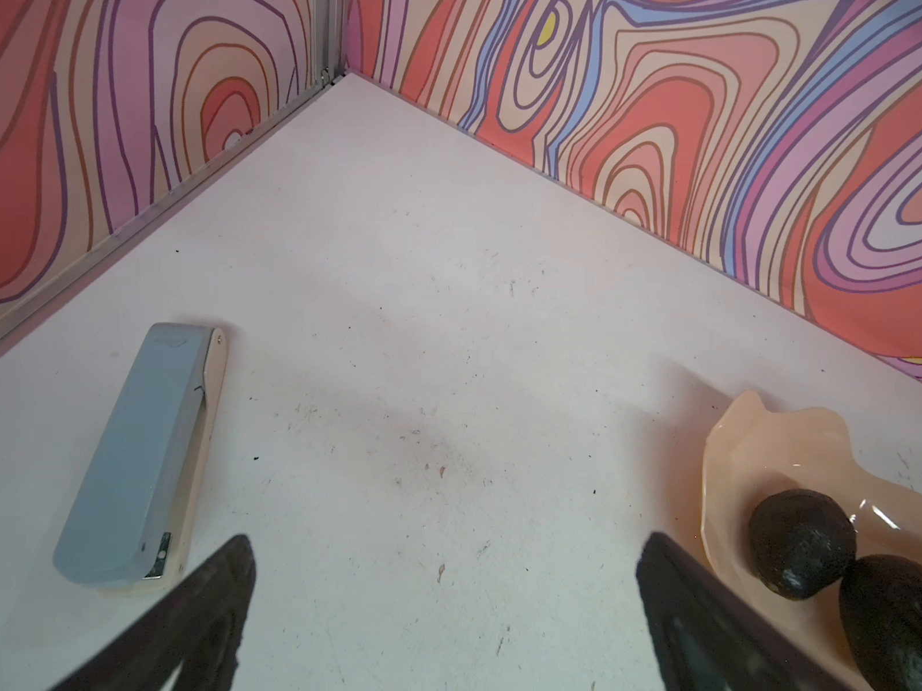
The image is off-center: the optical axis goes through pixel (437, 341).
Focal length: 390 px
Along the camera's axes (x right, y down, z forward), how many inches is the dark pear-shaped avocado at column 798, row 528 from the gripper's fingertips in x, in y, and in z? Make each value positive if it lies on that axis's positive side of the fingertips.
(10.9, 3.4, 8.1)
